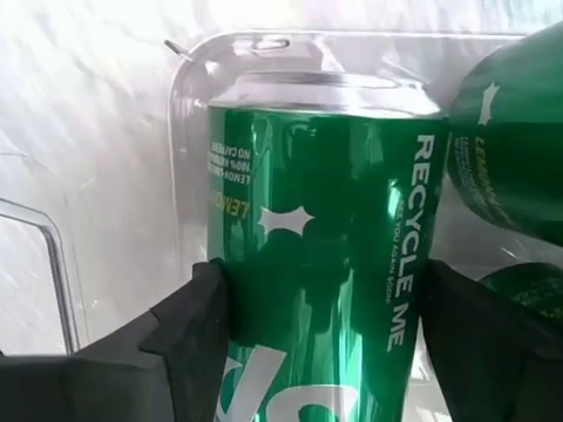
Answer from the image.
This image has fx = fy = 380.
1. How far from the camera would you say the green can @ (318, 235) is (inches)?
Close to 3.2 inches.
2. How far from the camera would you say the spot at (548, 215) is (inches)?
Close to 3.3 inches.
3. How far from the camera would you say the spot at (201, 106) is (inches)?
Close to 4.9 inches.
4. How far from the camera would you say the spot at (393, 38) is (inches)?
Close to 4.9 inches.
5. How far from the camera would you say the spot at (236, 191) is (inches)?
Close to 3.4 inches.
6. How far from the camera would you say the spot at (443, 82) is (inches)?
Close to 5.1 inches.
